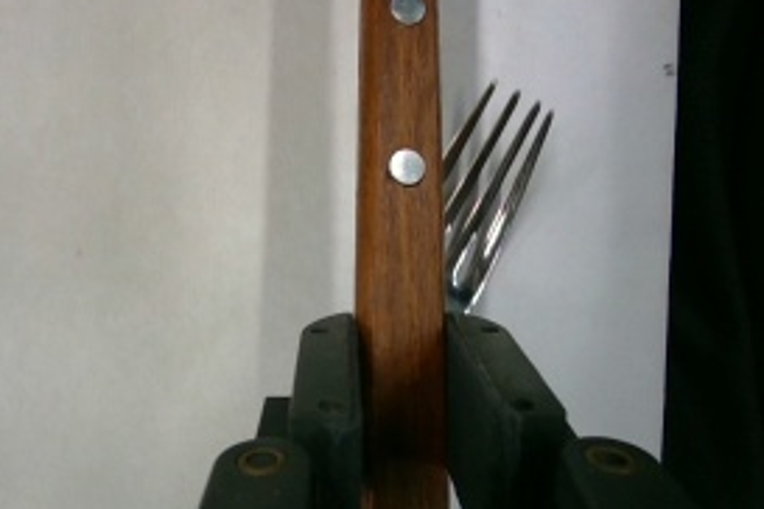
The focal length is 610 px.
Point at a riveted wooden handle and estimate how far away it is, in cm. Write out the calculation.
Pixel: (401, 239)
Edges: (355, 263), (442, 262)
Size in pixels = √((442 − 355)² + (263 − 262)²) = 87 px
Real size ≈ 1.2 cm
Depth = focal length × real size / size in pixels = 610 × 1.2 / 87 = 8.4 cm
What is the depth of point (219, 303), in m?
0.148
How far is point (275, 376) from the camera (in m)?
0.147
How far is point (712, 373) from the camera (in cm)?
18.8
